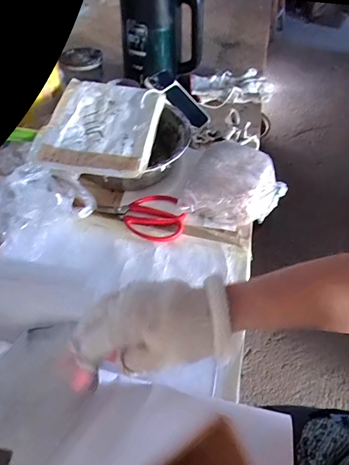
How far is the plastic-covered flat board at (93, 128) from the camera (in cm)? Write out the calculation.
Edges: (39, 131), (151, 153)
True span ≈ 19.3 cm
Span in the image = √((151 − 39)² + (153 − 131)²) = 114 px
Focal length ≈ 330 px
Distance from the camera = focal length × true span / span in the image = 330 × 19.3 / 114 = 55.9 cm
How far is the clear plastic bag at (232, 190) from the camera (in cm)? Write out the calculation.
Edges: (194, 167), (276, 207)
True span ≈ 14.8 cm
Span in the image = √((276 − 194)² + (207 − 167)²) = 91 px
Distance from the camera = focal length × true span / span in the image = 330 × 14.8 / 91 = 53.7 cm
